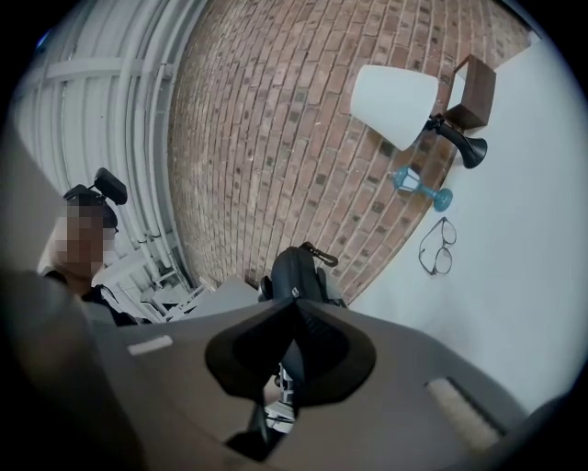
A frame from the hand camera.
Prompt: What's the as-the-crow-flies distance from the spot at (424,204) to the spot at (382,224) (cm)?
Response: ~16.7 cm

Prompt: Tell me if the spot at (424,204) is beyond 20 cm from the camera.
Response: Yes

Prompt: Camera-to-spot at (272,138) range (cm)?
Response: ~50.8 cm

